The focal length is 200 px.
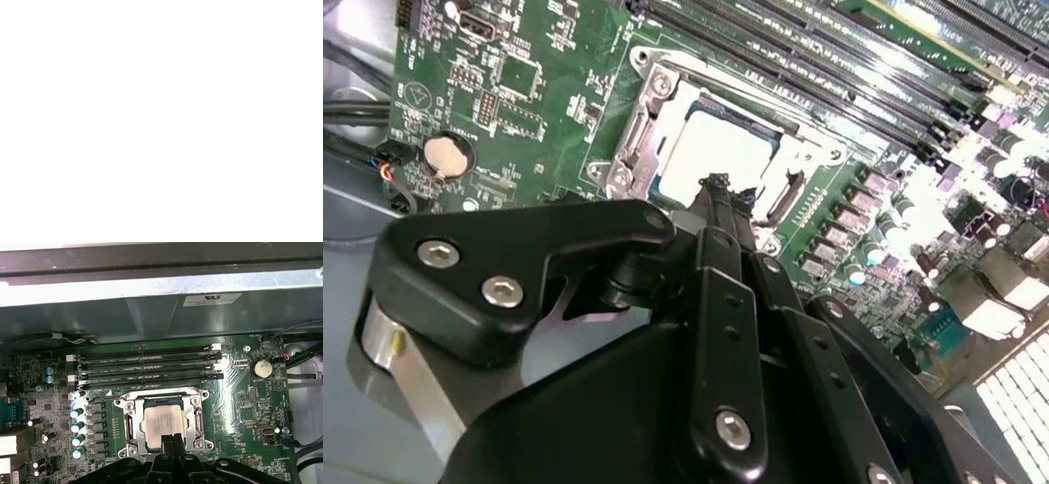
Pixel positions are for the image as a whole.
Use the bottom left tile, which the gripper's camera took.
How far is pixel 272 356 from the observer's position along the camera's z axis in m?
0.224

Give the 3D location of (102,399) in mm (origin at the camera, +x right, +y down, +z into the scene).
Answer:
(-62, 37, 213)

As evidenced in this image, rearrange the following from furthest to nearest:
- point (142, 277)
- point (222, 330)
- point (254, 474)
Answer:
point (222, 330) > point (254, 474) > point (142, 277)

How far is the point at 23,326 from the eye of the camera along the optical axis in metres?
0.139

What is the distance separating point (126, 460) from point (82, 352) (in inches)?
5.51

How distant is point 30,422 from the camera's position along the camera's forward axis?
0.197 m

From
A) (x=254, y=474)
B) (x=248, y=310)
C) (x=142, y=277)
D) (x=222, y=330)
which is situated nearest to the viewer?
(x=142, y=277)

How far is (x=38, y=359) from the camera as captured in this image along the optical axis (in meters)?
0.212

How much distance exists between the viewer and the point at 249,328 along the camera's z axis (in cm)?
19.8

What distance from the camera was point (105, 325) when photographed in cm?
15.9

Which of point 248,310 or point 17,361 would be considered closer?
point 248,310

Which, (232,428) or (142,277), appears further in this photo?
(232,428)

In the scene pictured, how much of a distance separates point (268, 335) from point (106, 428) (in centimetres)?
20.6

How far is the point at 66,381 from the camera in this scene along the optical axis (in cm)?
21.3

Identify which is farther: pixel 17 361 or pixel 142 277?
pixel 17 361

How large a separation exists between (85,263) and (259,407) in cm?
22.1

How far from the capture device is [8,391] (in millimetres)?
188

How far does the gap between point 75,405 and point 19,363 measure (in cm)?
7.5

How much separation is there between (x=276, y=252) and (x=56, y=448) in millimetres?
242

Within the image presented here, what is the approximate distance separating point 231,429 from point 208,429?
0.083ft

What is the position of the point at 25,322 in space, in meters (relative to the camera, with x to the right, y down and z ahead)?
(-0.090, -0.028, 0.133)

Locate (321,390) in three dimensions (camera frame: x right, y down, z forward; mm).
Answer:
(194, 31, 239)

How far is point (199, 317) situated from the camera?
14.6 centimetres
